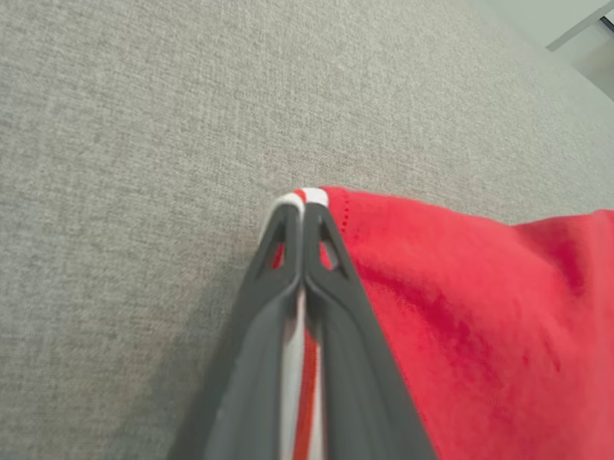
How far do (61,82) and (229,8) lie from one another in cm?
7.4

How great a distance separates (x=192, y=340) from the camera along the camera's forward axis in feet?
0.379

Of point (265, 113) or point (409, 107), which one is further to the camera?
point (409, 107)

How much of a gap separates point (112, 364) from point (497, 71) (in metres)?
0.293

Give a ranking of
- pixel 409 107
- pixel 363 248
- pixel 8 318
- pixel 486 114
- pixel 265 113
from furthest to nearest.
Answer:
pixel 486 114
pixel 409 107
pixel 265 113
pixel 363 248
pixel 8 318

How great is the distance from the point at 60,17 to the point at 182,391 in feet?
0.372

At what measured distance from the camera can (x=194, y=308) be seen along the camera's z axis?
4.62 inches

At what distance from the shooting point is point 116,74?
12.0cm

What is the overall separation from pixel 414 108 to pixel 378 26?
51 mm

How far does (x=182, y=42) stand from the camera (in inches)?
5.39

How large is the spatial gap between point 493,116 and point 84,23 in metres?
0.222

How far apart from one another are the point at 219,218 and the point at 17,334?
59 mm

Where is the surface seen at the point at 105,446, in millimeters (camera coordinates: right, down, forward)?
(-48, 52, 100)

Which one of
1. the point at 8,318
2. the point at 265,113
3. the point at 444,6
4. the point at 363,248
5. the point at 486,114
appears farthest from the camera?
the point at 444,6

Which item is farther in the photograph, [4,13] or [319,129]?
[319,129]

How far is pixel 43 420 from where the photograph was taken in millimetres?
94

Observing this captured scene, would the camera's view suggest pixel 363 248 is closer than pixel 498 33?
Yes

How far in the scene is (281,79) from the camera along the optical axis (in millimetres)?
157

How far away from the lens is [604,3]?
27.17 inches

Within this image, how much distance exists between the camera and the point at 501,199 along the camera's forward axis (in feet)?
0.716

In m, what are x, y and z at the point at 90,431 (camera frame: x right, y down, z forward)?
(-0.051, 0.048, 0.099)

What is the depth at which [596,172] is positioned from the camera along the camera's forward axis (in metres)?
0.322

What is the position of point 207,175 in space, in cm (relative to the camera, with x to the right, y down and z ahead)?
(-3.1, -1.7, 12.8)
